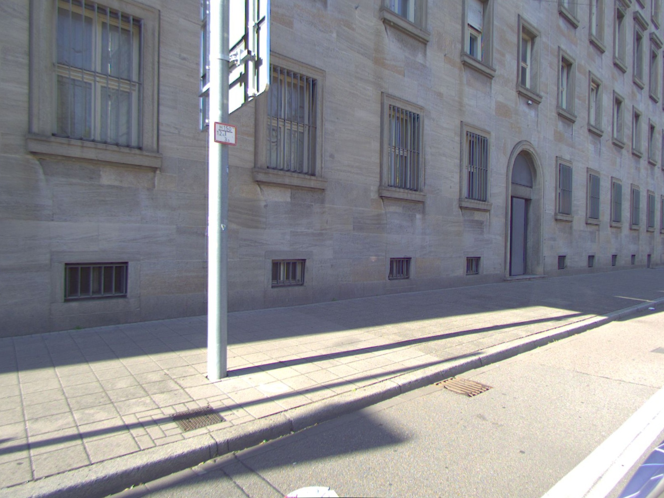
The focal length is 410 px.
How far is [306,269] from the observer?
27.8ft

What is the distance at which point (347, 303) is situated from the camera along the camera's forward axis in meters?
8.44

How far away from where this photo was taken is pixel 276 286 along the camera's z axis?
26.2 ft

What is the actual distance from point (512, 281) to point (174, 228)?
1087 centimetres

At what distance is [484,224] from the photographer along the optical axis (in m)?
12.7

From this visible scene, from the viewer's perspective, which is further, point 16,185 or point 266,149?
point 266,149

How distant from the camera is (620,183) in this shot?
2061 cm

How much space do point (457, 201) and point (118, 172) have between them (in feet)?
28.9

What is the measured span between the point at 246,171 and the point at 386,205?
3.77 meters

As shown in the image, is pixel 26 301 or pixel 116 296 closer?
pixel 26 301

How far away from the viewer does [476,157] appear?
12983mm

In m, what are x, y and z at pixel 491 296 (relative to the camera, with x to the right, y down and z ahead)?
(3.95, 1.13, 10.17)

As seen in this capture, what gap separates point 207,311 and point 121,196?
2225 millimetres

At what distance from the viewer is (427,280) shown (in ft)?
36.0

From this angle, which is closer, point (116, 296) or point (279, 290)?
point (116, 296)

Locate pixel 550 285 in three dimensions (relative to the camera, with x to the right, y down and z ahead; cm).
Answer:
(680, 108, 1276)

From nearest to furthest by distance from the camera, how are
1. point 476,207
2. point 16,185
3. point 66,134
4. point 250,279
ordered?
point 16,185
point 66,134
point 250,279
point 476,207

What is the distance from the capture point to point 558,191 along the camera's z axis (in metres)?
16.2

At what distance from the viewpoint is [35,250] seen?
5594 millimetres

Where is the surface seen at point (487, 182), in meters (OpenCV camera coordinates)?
(4.84, -1.99, 12.77)

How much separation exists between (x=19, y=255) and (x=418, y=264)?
8.27 meters

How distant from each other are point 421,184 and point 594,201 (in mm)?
12243

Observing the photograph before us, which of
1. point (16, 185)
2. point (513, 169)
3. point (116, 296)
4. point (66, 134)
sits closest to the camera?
point (16, 185)
